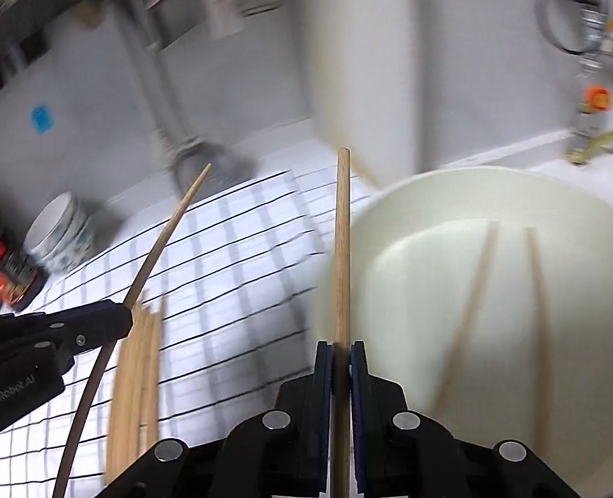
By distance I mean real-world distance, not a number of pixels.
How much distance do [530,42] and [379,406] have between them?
1.398 ft

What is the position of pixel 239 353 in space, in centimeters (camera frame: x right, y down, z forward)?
(-6.2, 9.5, 29.8)

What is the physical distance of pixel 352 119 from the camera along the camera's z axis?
0.402m

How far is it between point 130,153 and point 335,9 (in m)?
0.376

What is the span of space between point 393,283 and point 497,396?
0.425ft

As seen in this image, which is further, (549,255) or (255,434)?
(549,255)

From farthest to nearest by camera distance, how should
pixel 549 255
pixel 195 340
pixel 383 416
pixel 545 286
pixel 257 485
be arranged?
1. pixel 195 340
2. pixel 549 255
3. pixel 545 286
4. pixel 383 416
5. pixel 257 485

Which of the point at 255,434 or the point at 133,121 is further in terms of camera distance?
the point at 133,121

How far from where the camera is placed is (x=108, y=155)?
1.561 feet

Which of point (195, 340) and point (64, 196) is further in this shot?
point (64, 196)

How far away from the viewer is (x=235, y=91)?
0.489 metres

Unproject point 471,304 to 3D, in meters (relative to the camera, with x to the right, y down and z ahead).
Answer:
(0.133, 0.044, 0.250)

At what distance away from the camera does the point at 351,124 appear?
416 mm

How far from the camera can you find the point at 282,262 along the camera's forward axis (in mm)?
364

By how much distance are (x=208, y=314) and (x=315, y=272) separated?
12.0 centimetres

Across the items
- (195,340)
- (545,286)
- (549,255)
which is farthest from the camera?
(195,340)

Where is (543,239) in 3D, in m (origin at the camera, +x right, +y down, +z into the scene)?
(0.230, -0.013, 0.275)

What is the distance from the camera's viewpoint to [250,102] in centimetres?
50.8

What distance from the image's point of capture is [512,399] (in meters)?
0.188

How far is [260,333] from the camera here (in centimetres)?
30.8

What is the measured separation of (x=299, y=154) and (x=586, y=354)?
0.484m

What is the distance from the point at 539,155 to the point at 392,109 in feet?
0.840

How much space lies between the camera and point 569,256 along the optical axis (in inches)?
10.00
